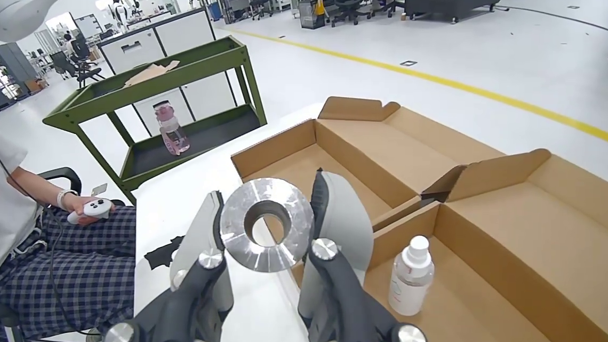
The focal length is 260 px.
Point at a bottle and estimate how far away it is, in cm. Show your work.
Location: (410, 276)
Edges: (391, 272), (433, 279)
Size in pixels = sqrt((433 - 391)^2 + (279 - 272)^2) = 43 px
Real size ≈ 4.0 cm
Depth = focal length * real size / size in pixels = 260 * 4.0 / 43 = 24.2 cm
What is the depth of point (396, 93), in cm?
200.4
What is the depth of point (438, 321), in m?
0.29
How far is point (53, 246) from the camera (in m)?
0.61
